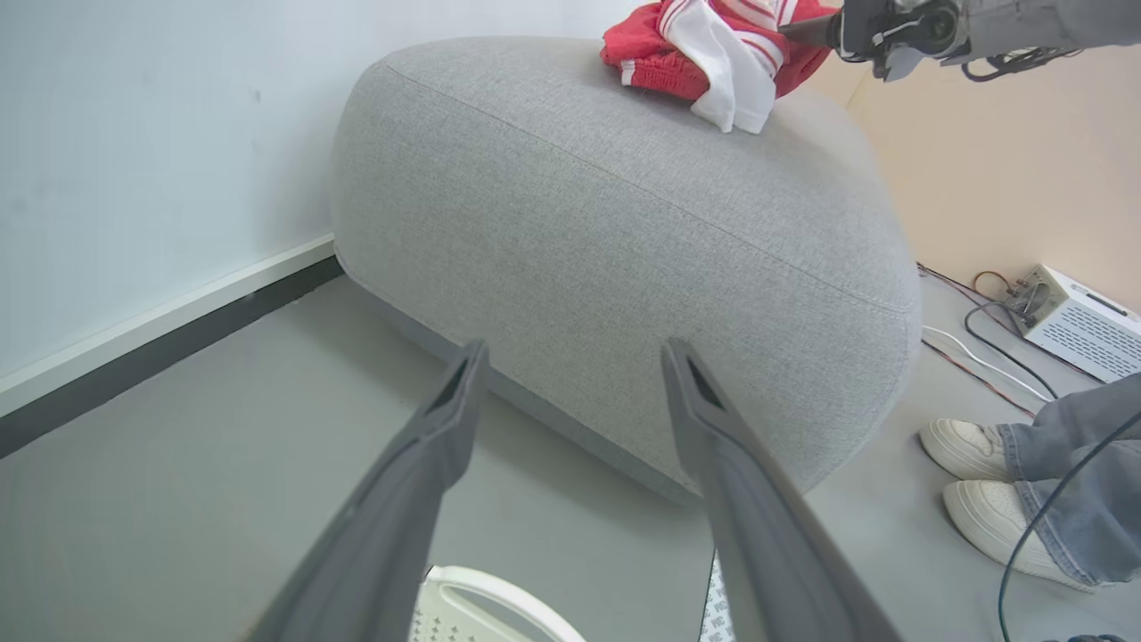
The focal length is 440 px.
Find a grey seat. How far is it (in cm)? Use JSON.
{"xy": [572, 228], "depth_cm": 32.4}
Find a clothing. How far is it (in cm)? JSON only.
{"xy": [699, 50], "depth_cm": 34.1}
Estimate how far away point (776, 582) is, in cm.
6.1
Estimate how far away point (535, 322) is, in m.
0.364
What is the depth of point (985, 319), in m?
1.055
